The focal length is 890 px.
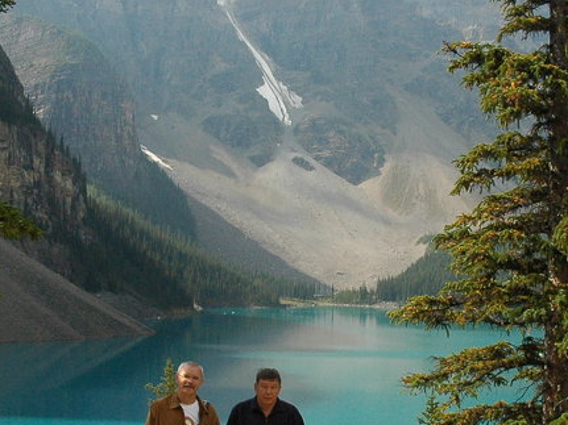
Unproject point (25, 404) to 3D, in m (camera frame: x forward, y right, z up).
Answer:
(70.51, -20.59, -15.46)

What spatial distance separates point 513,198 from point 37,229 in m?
6.74

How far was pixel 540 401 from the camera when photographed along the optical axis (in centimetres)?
1335

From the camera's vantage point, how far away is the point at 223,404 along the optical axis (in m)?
66.7

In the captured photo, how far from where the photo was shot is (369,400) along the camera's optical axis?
7450cm

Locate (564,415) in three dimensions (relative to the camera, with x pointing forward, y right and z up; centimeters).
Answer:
(1135, 367, -266)

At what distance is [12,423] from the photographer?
63.0 meters

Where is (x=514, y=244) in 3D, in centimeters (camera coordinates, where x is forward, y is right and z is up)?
(1275, 335, -47)

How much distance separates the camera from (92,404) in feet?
235

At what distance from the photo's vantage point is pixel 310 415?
6708 cm

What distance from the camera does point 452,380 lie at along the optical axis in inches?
526

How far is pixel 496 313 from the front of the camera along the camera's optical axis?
1276cm

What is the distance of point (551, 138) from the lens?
12880 millimetres
